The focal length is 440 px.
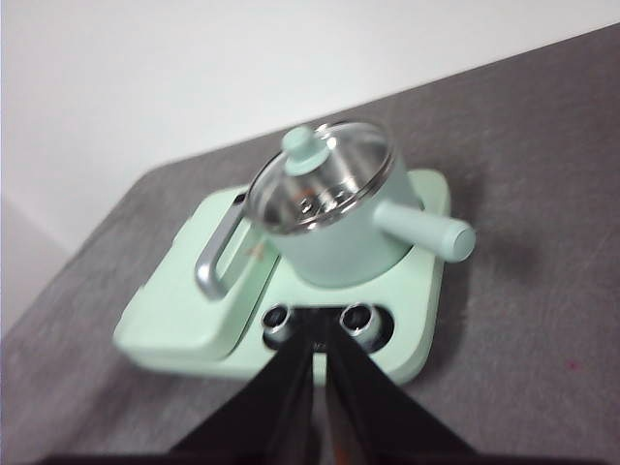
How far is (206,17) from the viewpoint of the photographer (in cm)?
78.7

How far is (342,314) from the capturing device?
37.5 centimetres

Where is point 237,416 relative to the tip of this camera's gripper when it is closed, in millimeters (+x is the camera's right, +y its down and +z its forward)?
(-15, 2, -47)

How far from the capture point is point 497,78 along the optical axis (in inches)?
25.92

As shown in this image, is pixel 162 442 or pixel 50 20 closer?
pixel 162 442

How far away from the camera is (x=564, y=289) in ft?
1.234

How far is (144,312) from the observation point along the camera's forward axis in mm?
489

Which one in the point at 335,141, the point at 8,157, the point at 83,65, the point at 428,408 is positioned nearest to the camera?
the point at 428,408

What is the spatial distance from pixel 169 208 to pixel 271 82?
1.061ft

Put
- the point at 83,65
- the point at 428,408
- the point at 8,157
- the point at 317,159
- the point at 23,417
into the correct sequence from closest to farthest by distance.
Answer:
1. the point at 428,408
2. the point at 317,159
3. the point at 23,417
4. the point at 83,65
5. the point at 8,157

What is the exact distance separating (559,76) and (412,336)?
0.454 m

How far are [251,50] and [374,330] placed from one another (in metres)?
0.637

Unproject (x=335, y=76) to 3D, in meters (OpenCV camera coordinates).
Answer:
(0.032, -0.284, 0.799)

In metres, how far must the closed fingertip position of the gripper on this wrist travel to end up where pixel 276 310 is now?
0.297

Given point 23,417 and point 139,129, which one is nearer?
point 23,417

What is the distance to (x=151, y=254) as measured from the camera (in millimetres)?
779

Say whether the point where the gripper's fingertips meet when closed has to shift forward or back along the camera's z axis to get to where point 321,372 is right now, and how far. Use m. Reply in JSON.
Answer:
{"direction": "forward", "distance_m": 0.245}

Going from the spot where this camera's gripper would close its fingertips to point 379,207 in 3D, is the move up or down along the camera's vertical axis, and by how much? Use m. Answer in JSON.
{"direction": "up", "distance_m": 0.050}

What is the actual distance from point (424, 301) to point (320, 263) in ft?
0.323

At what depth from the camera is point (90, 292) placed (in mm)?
786

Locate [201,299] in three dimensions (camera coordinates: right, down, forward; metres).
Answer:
(-0.121, 0.072, 0.456)

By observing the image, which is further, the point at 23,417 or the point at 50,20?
the point at 50,20

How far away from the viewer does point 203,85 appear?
0.897 metres

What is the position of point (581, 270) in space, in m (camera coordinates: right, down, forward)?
(0.229, 0.034, 0.381)

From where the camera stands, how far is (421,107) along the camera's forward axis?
27.67 inches

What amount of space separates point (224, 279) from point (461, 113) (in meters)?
0.421

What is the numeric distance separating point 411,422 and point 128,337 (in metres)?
0.461
